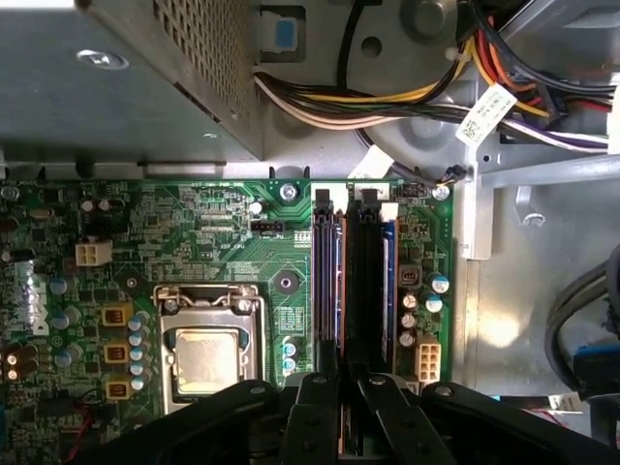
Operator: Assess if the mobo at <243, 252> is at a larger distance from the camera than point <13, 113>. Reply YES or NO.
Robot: YES
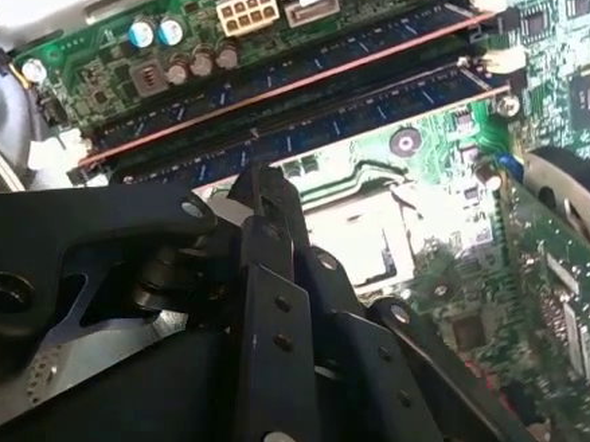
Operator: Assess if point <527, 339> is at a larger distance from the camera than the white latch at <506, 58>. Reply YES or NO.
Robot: YES
